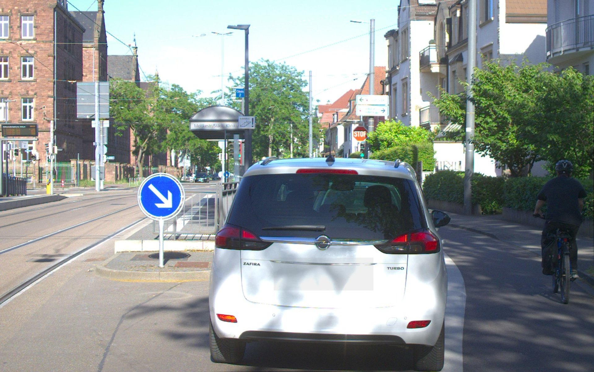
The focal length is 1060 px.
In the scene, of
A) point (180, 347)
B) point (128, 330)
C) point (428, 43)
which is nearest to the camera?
point (180, 347)

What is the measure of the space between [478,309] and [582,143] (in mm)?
19479

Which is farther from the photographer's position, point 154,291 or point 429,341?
point 154,291

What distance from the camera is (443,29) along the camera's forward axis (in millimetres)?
66661

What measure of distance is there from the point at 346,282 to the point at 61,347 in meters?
3.04

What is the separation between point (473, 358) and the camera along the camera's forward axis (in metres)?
8.95

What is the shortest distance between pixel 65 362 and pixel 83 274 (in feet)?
22.6

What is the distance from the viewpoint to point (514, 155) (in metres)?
37.0

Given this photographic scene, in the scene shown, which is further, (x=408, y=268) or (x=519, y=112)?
(x=519, y=112)

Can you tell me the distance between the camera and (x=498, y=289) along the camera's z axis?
14206 mm

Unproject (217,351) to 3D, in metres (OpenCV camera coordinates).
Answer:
(-0.59, 1.26, 7.95)

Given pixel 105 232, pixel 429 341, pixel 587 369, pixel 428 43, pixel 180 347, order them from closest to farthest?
1. pixel 429 341
2. pixel 587 369
3. pixel 180 347
4. pixel 105 232
5. pixel 428 43

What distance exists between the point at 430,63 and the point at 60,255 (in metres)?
50.4

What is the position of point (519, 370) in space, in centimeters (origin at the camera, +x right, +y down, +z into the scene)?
(178, 148, 841)

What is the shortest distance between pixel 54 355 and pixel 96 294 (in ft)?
13.6

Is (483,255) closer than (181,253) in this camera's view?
No

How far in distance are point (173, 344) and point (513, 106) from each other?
27.7 meters

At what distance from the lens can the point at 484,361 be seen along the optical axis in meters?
8.80

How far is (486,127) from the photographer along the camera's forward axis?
35.5m

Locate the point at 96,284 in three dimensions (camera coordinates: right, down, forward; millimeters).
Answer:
(-2707, 1384, 14440)

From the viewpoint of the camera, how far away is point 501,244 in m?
22.5

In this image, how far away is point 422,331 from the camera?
744 centimetres

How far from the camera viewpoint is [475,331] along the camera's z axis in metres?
10.5
